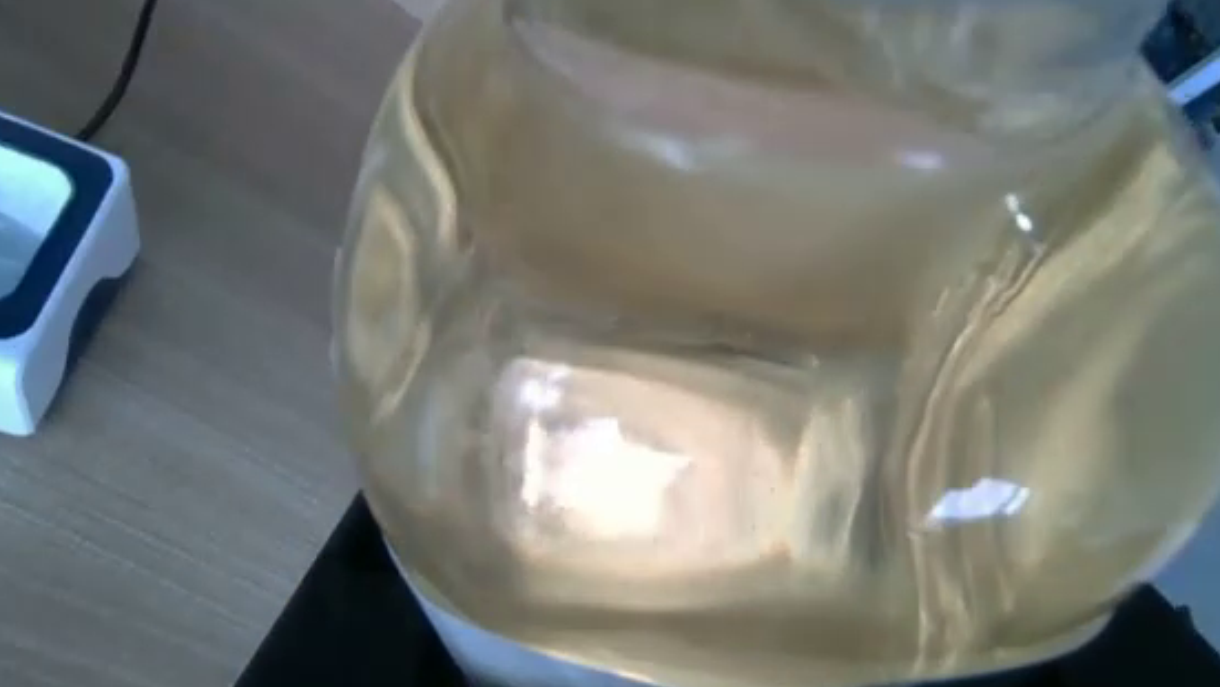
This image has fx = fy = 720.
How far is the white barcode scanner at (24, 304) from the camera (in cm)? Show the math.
Actual size ≈ 13.4 cm
Endpoints: (24, 122), (24, 435)
Apparent size = 435 - 122 = 313 px
Distance = focal length · actual size / apparent size = 720 · 13.4 / 313 = 30.8 cm
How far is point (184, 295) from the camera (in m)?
0.37
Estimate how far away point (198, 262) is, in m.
0.39
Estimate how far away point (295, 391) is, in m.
0.38
